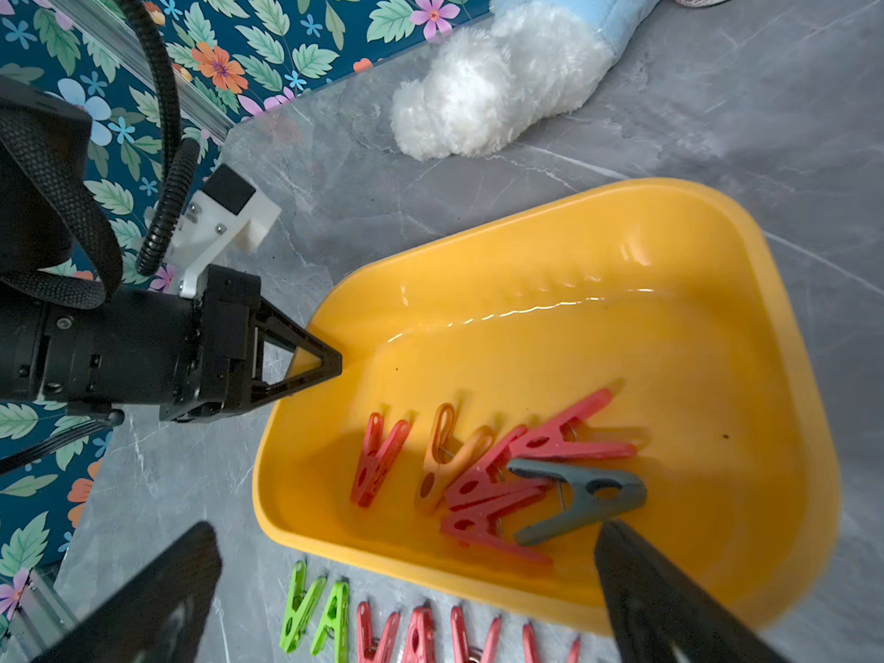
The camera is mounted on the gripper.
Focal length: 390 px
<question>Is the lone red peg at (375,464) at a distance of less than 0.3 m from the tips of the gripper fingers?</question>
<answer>Yes</answer>
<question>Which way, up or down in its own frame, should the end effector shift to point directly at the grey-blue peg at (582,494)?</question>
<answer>down</answer>
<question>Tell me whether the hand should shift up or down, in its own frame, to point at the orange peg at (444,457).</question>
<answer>down</answer>
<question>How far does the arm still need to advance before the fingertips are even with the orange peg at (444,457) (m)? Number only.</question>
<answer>0.139</answer>
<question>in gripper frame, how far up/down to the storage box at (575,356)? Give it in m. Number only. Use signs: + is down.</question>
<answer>0.039</answer>
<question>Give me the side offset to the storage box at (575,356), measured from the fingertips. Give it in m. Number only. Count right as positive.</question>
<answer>0.112</answer>
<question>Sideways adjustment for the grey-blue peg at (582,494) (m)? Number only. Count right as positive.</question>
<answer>0.099</answer>
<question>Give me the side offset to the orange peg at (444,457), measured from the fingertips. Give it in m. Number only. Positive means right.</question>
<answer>0.033</answer>
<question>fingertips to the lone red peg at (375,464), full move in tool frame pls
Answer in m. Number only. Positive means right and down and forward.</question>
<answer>[-0.015, 0.125, 0.148]</answer>
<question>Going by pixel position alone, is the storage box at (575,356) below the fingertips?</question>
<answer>No</answer>
